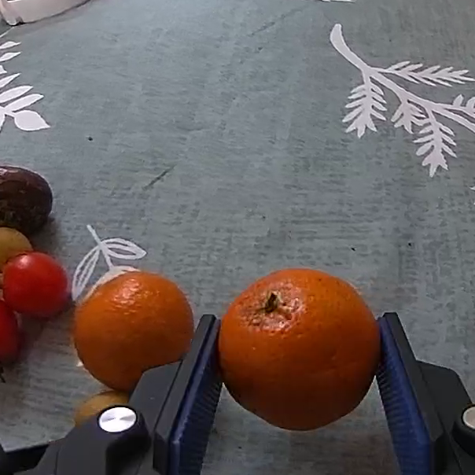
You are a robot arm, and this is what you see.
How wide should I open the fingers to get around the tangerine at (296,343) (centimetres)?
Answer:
3.7
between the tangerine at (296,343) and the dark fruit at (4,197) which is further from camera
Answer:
dark fruit
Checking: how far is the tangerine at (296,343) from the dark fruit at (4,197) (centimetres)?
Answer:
15.6
